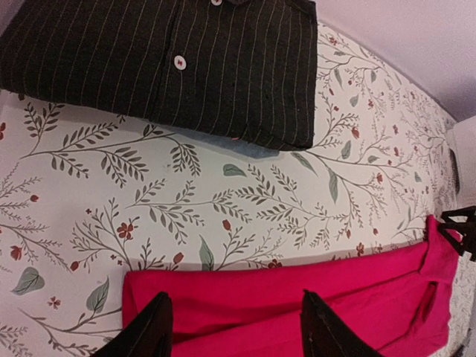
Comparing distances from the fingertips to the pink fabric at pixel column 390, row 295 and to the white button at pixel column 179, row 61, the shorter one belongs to the white button.
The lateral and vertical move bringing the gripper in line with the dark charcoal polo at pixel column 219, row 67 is 0.01 m left and 0.08 m up.
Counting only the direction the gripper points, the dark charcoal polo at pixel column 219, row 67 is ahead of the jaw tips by 0.14 m.
